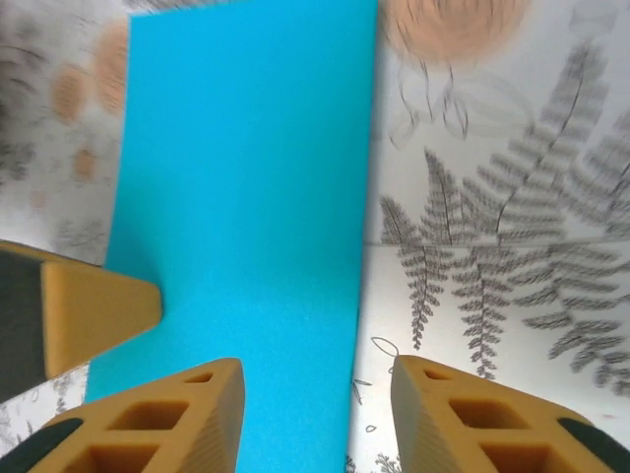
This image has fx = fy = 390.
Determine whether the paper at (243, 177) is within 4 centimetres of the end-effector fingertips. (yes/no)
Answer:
no
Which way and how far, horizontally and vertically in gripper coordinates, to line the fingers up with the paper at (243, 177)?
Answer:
left by 2.7 centimetres, up by 2.8 centimetres
